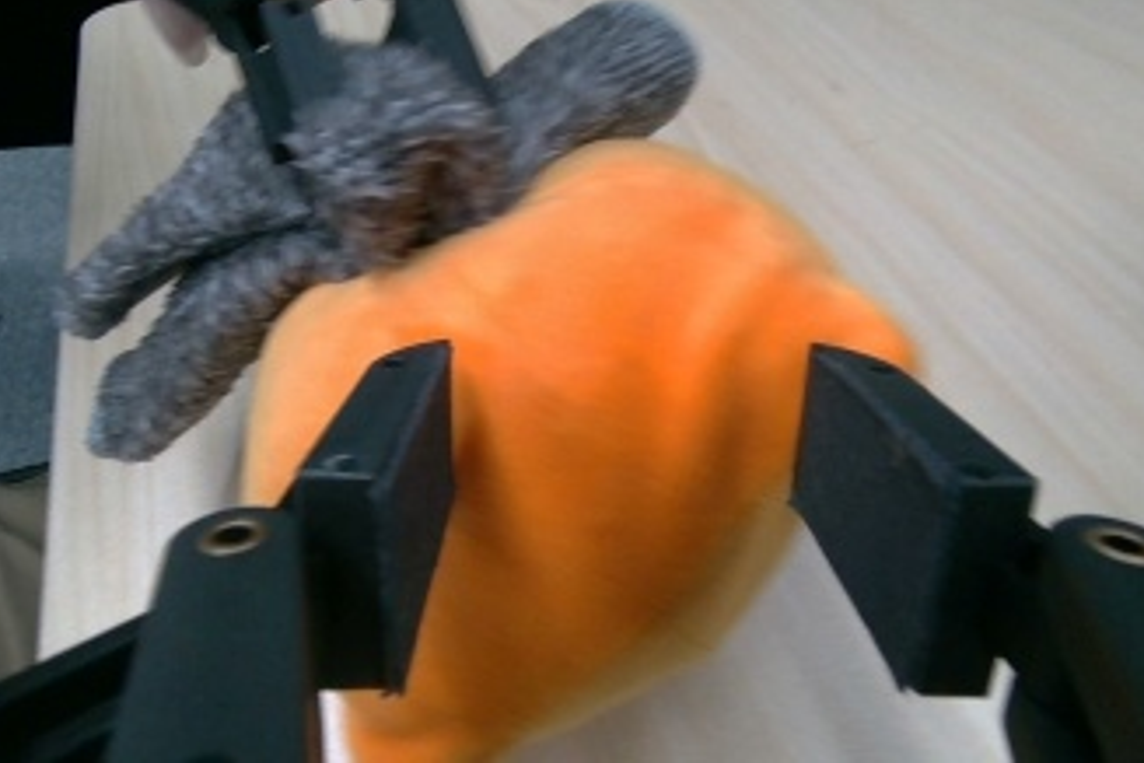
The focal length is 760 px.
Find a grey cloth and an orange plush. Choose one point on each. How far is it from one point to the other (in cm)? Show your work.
Grey cloth: pixel (421, 159), depth ≈ 12.2 cm
Orange plush: pixel (631, 309), depth ≈ 12.3 cm
Difference across the image ≈ 4.1 cm
Depth difference = 12.3 - 12.2 = 0.1 cm
Distance = sqrt(difference across the image^2 + depth difference^2) = sqrt(4.1^2 + 0.1^2) = 4.1 cm
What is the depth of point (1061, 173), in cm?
32.0
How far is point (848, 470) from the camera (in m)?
0.088
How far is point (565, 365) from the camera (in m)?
0.118
